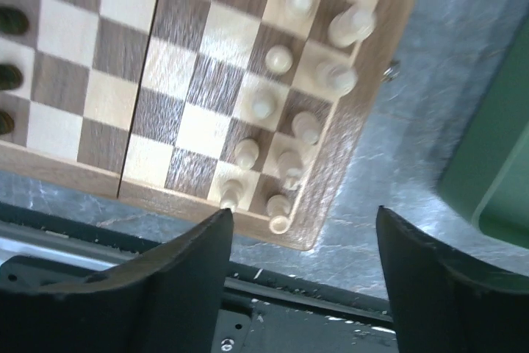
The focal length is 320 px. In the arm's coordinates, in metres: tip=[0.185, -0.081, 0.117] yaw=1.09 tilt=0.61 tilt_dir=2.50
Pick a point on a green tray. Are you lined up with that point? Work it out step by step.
Green tray: pixel (527, 184)
Going straight down, the gripper lands at: (293, 175)
Gap right in the picture ≈ 0.206 m
Gap up in the picture ≈ -0.022 m
Picture right, in the arm's axes = (cos(yaw), sin(yaw)) = (cos(1.09), sin(1.09)) = (0.462, 0.887)
Picture up, in the arm's axes = (-sin(yaw), cos(yaw)) = (-0.887, 0.462)
Move = gap right * picture right + gap up * picture up = 0.206 * (0.462, 0.887) + (-0.022) * (-0.887, 0.462) = (0.115, 0.173) m
Target = tip + move = (0.185, -0.081) + (0.115, 0.173) = (0.300, 0.092) m
Length of the move = sqrt(0.115^2 + 0.173^2) = 0.208 m
Lined up (within 0.02 m)? 0.208 >= 0.02, so no
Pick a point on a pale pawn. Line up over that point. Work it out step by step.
Pale pawn: pixel (278, 204)
Going straight down, the gripper lands at: (293, 175)
Gap right in the picture ≈ -0.011 m
Gap up in the picture ≈ -0.022 m
Picture right, in the arm's axes = (cos(yaw), sin(yaw)) = (cos(1.09), sin(1.09)) = (0.462, 0.887)
Picture up, in the arm's axes = (-sin(yaw), cos(yaw)) = (-0.887, 0.462)
Move = gap right * picture right + gap up * picture up = -0.011 * (0.462, 0.887) + (-0.022) * (-0.887, 0.462) = (0.014, -0.020) m
Target = tip + move = (0.185, -0.081) + (0.014, -0.020) = (0.199, -0.101) m
Length of the move = sqrt(0.014^2 + (-0.020)^2) = 0.024 m
Lined up before moving (within 0.02 m)? 0.024 >= 0.02, so no
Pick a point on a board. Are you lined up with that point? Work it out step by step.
Board: pixel (77, 55)
Going straight down, the gripper lands at: (293, 175)
Gap right in the picture ≈ -0.127 m
Gap up in the picture ≈ 0.077 m
Picture right, in the arm's axes = (cos(yaw), sin(yaw)) = (cos(1.09), sin(1.09)) = (0.462, 0.887)
Picture up, in the arm's axes = (-sin(yaw), cos(yaw)) = (-0.887, 0.462)
Move = gap right * picture right + gap up * picture up = -0.127 * (0.462, 0.887) + 0.077 * (-0.887, 0.462) = (-0.127, -0.077) m
Target = tip + move = (0.185, -0.081) + (-0.127, -0.077) = (0.058, -0.158) m
Length of the move = sqrt((-0.127)^2 + (-0.077)^2) = 0.149 m
Lined up (within 0.02 m)? 0.149 >= 0.02, so no
